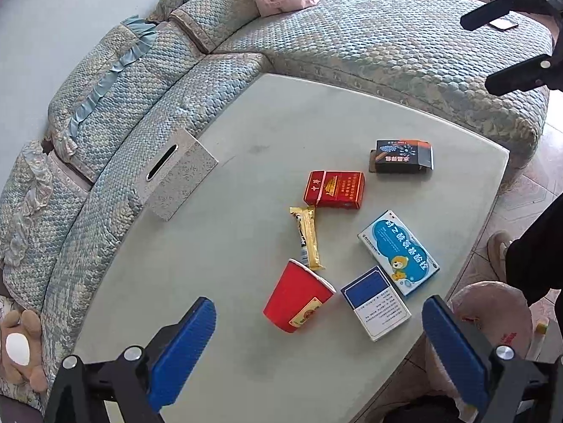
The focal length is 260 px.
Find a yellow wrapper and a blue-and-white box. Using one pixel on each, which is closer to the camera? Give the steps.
Yellow wrapper: at (308, 237), depth: about 38.3 cm
Blue-and-white box: at (376, 302), depth: about 32.3 cm
Comparison: 32.3 < 38.3
Closer to the camera: blue-and-white box
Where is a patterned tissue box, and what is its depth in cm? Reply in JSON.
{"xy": [175, 175], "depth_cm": 49.2}
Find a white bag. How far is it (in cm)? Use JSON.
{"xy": [494, 312], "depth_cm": 55.4}
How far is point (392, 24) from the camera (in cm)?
71.8
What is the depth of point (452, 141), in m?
0.405
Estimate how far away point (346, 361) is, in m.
0.321
